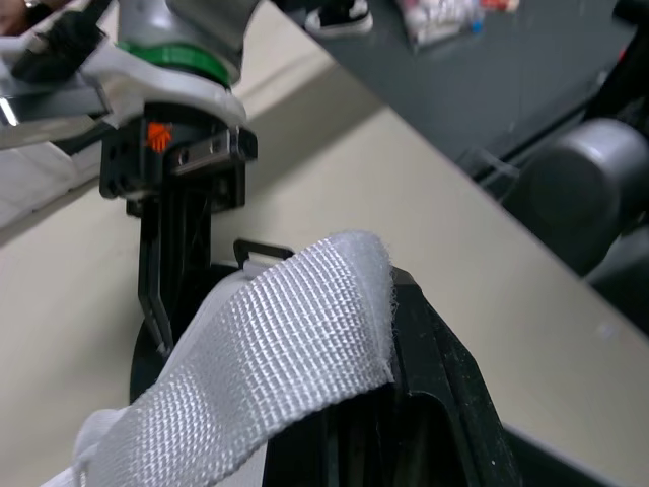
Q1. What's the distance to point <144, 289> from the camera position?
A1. 17.5 centimetres

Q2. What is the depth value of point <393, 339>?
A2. 6.8 centimetres

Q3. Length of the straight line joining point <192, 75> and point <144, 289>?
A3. 10.2 centimetres

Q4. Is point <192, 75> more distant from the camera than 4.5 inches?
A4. yes

